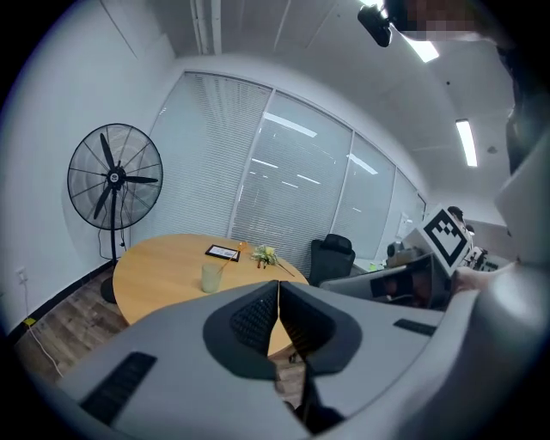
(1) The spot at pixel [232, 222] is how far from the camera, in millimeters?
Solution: Around 1180 mm
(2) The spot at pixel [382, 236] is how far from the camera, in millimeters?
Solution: Around 1764 mm
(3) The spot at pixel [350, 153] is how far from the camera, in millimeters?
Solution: Around 1402 mm
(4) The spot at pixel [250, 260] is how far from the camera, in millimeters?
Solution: Around 807 mm
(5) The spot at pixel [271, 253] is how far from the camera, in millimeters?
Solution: Around 861 mm
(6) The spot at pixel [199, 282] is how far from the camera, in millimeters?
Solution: Around 451 mm
